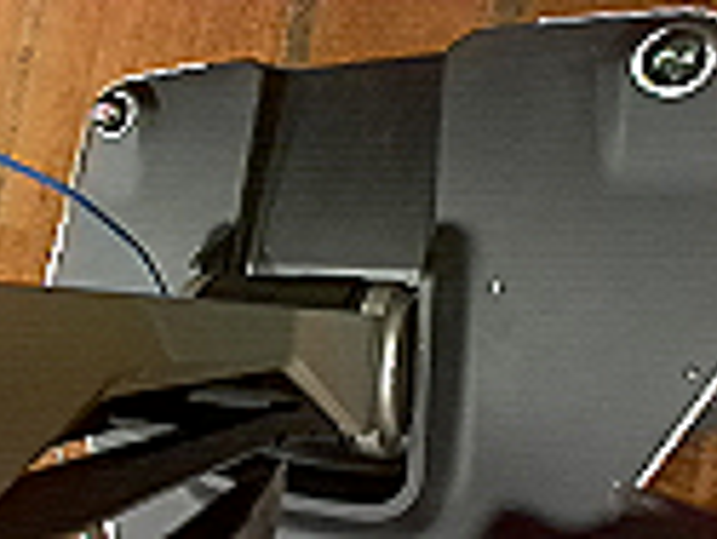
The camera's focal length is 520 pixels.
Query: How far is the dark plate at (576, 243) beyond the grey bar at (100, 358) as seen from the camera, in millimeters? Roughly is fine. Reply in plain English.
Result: Taking the grey bar at (100, 358) as the reference, the dark plate at (576, 243) is farther away by 227 mm.
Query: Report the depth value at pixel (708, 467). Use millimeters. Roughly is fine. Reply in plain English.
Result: Seen from the camera, pixel (708, 467) lies at a depth of 590 mm.
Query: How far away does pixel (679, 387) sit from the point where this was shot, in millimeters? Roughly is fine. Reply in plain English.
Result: Pixel (679, 387) appears at a camera distance of 346 mm.
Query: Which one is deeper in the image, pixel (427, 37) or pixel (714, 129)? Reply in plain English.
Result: For pixel (714, 129) versus pixel (427, 37), the deeper object is pixel (427, 37).
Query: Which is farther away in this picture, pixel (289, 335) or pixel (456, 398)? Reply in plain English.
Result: Of pixel (289, 335) and pixel (456, 398), the one farther from the camera is pixel (456, 398).
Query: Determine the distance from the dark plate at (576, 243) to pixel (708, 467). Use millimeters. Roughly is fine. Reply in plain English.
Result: The Euclidean distance from the dark plate at (576, 243) to pixel (708, 467) measures 403 mm.
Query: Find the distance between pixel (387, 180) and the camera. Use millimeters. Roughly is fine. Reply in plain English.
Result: The z-distance from the camera to pixel (387, 180) is 472 mm.
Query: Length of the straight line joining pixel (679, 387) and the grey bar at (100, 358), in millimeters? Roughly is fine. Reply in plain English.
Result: The vector from pixel (679, 387) to the grey bar at (100, 358) has a length of 354 mm.
